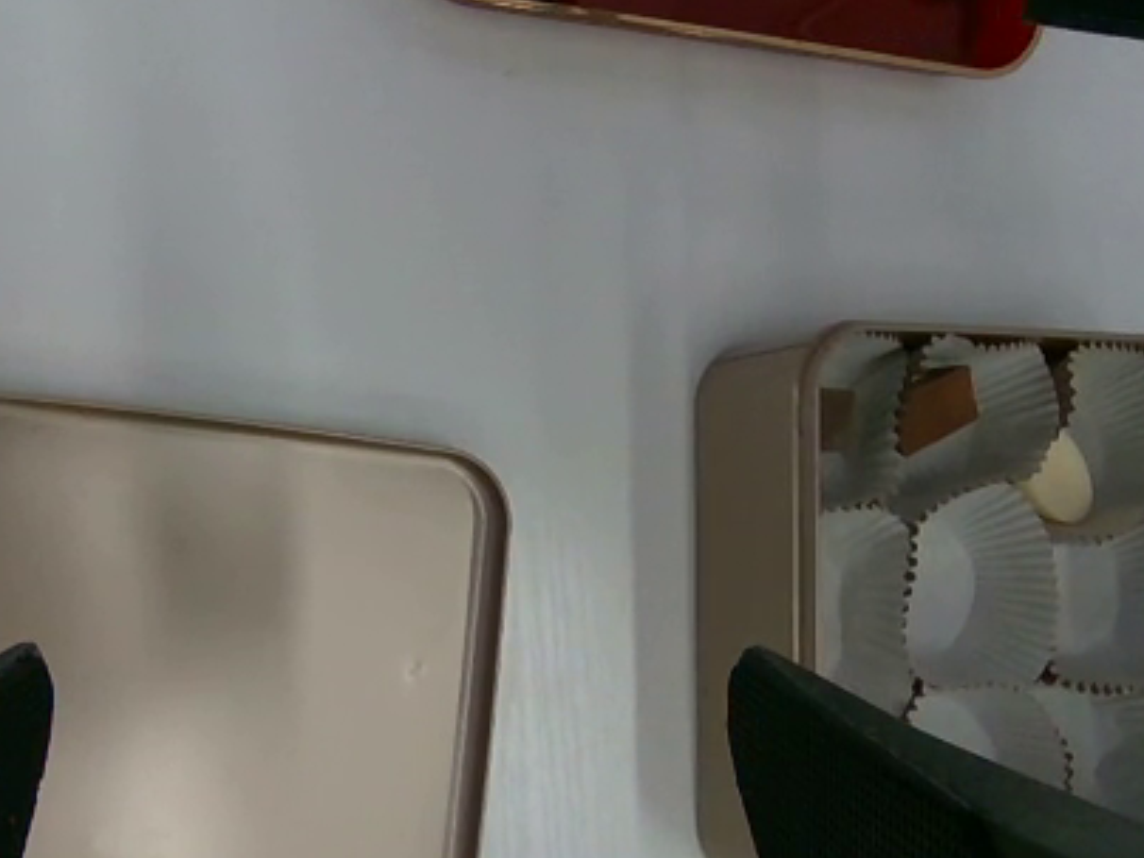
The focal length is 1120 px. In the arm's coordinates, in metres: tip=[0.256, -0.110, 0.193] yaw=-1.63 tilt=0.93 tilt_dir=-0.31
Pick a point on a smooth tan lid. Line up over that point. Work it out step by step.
Smooth tan lid: at (261, 607)
Where the gripper would land: (199, 612)
Error right in the image ≈ 0.018 m
Error up in the image ≈ 0.001 m
Image right, in the arm's axes = (cos(yaw), sin(yaw)) = (cos(-1.63), sin(-1.63)) = (-0.059, -0.998)
Image up, in the arm's axes = (-sin(yaw), cos(yaw)) = (0.998, -0.059)
Move = error right × image right + error up × image up = 0.018 × (-0.059, -0.998) + 0.001 × (0.998, -0.059) = (0.000, -0.018) m
Target = tip + move = (0.256, -0.110) + (0.000, -0.018) = (0.256, -0.128) m
Length of the move = √(0.000² + (-0.018)²) = 0.018 m
Lined up already (within 0.02 m)? 0.018 < 0.02, so yes
